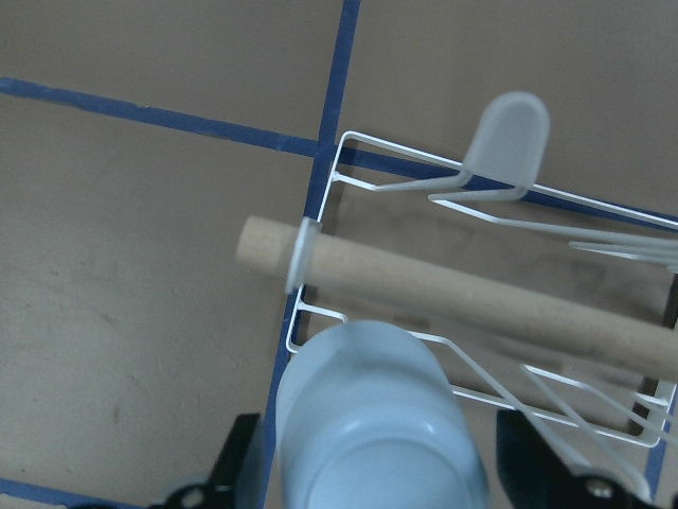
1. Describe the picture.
A black gripper holds a light blue cup over a white wire rack with a wooden rod, on a grey-brown surface marked with blue lines.
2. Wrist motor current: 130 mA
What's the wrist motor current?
130 mA
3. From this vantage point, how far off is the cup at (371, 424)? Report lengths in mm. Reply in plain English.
Roughly 142 mm.
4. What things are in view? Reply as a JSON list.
["light blue cup", "white wire rack", "wooden rod", "blue lines", "black gripper fingers"]
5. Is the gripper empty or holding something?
The gripper is holding something.
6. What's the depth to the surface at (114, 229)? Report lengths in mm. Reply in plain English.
The surface at (114, 229) sits about 294 mm away.
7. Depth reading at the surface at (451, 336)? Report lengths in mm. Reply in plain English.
It's roughly 298 mm from the lens.
